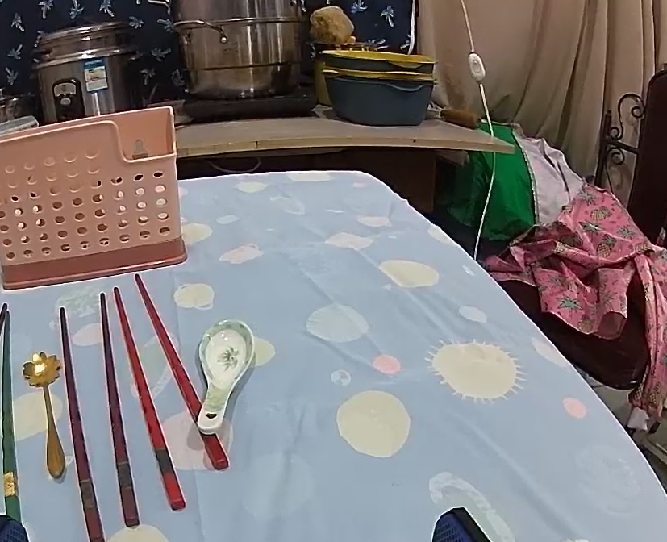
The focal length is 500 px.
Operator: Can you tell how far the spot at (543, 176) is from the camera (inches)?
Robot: 42.8 inches.
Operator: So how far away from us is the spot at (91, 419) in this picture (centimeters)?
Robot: 26.8 centimeters.
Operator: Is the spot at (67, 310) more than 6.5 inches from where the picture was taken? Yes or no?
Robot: Yes.
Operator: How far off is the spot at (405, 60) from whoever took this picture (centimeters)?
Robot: 91.7 centimeters.
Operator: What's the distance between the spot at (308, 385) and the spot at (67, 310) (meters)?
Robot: 0.219 meters.
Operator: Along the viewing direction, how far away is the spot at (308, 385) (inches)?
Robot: 12.2 inches.
